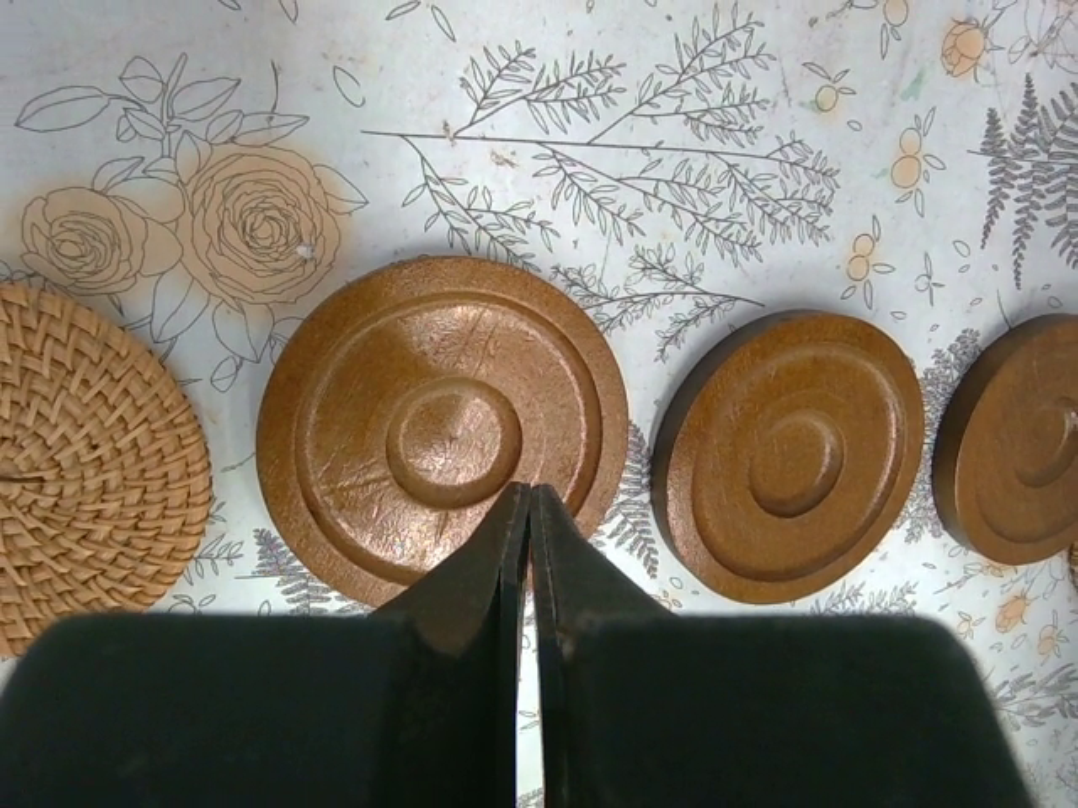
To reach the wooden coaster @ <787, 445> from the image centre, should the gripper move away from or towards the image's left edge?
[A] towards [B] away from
[B]
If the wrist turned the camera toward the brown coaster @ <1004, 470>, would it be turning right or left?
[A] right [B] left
[A]
